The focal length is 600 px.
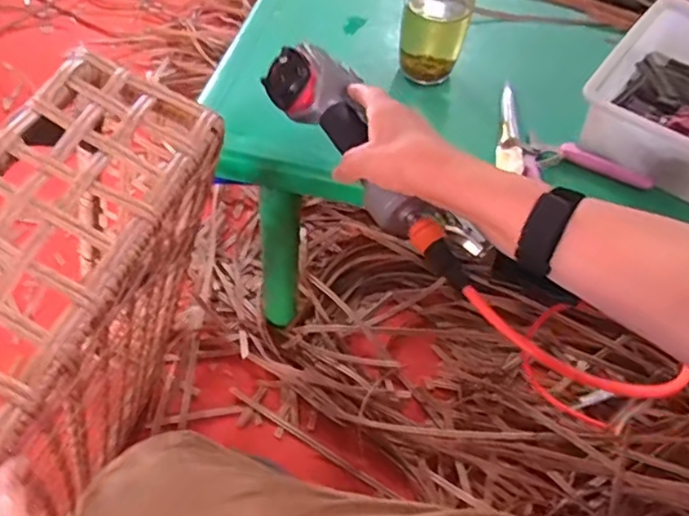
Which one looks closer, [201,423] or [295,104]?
[295,104]

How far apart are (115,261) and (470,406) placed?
0.78 meters

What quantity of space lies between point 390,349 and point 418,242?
1.958ft

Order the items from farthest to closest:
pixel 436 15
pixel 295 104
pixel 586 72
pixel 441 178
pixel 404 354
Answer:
pixel 404 354
pixel 586 72
pixel 436 15
pixel 295 104
pixel 441 178

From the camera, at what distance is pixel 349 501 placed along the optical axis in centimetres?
46.8

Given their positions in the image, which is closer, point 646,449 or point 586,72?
point 586,72

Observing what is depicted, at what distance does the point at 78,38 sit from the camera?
1.57 metres

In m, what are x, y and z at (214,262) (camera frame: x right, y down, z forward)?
(-0.255, 0.008, 1.159)

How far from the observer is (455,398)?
1040mm

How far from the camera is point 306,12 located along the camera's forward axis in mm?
931

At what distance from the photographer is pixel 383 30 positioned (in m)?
1.01

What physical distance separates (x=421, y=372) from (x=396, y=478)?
197mm

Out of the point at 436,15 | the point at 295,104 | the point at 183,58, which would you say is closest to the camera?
the point at 295,104

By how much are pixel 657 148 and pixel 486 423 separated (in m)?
0.54

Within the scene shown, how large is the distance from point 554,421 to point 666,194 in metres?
0.47

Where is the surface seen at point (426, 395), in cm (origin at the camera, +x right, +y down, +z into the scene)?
(13.8, 23.4, 102.5)

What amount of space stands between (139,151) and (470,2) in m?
0.44

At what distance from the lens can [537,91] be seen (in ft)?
2.89

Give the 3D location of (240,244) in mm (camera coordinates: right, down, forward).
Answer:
(-212, -26, 1208)

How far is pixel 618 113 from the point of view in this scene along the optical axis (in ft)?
2.11

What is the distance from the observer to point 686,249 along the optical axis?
376 mm

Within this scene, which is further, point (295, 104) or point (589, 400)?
point (589, 400)

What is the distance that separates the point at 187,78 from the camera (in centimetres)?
153.8
